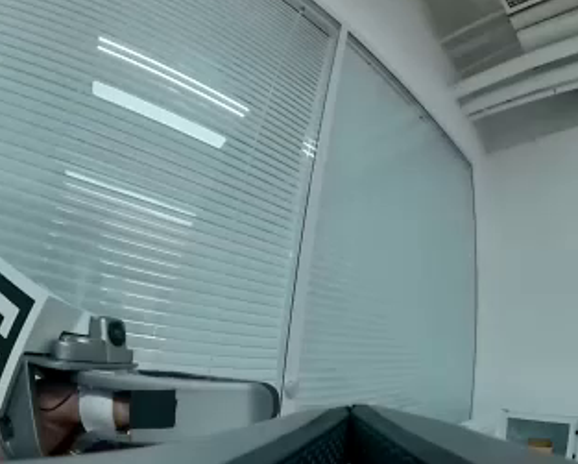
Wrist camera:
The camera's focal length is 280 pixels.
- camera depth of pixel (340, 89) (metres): 1.03
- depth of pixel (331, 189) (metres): 0.91
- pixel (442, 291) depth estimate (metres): 1.21
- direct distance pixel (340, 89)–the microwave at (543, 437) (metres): 2.14
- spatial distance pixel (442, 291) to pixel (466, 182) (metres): 0.85
